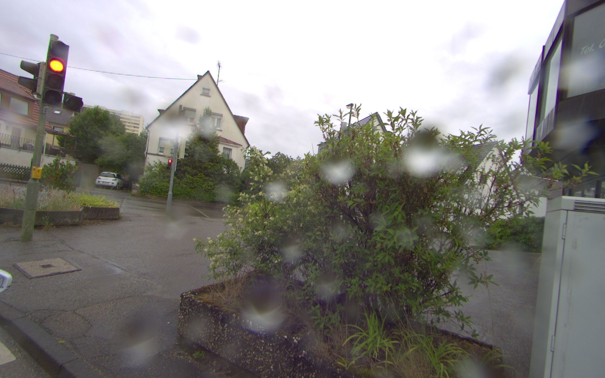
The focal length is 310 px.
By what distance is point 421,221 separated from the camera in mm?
2085

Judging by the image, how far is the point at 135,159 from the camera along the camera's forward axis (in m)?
29.2

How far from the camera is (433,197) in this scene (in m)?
1.95

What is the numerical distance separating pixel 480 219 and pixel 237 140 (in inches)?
1068

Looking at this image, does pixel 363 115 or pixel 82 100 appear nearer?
pixel 363 115

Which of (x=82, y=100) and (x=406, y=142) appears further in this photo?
(x=82, y=100)

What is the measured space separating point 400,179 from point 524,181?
2.72 ft

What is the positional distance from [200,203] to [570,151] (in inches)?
879

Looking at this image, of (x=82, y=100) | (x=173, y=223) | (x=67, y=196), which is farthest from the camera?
(x=173, y=223)

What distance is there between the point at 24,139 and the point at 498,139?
3718 centimetres

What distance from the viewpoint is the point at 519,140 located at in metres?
2.19

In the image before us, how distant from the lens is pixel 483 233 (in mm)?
2208

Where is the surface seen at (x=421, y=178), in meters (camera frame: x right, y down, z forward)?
(0.76, -0.12, 2.00)

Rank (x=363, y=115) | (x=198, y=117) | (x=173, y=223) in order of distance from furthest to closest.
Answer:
(x=198, y=117), (x=173, y=223), (x=363, y=115)

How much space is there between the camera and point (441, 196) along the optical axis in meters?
1.95

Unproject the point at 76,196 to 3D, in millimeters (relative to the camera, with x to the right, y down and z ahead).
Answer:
(-5925, -35, 8112)

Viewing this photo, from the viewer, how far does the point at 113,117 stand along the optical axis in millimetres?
39221

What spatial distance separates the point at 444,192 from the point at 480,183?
643mm

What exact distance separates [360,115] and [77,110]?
5.55 m

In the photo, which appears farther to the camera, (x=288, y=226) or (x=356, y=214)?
(x=288, y=226)

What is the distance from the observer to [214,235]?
27.4 ft

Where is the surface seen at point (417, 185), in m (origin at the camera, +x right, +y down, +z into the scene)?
(0.75, -0.08, 2.05)

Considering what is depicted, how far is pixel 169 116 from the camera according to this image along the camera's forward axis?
26466mm
